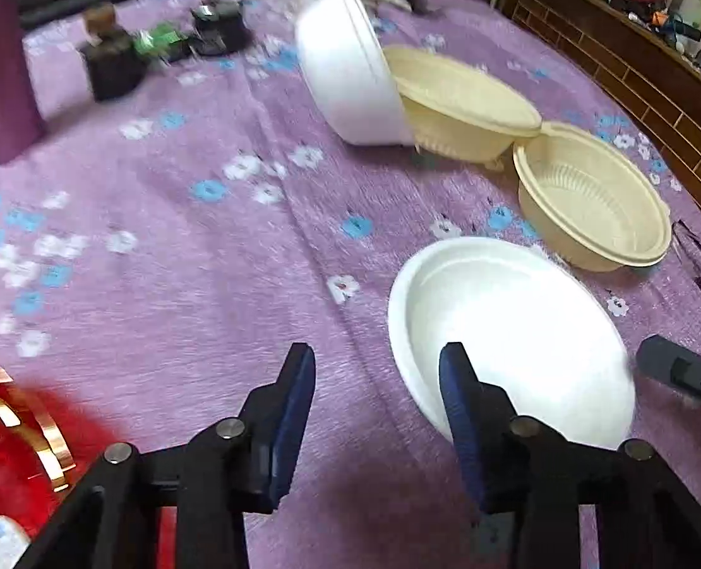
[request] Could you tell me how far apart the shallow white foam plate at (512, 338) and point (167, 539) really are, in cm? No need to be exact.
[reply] It comes to 20 centimeters.
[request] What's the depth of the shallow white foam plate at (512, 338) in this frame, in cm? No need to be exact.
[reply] The depth is 19 centimeters.
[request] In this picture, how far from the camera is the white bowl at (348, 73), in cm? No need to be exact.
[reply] I'd say 20 centimeters.
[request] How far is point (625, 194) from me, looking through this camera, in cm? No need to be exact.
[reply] Approximately 27 centimeters.
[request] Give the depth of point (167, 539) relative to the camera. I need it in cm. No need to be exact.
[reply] Maybe 13 centimeters.
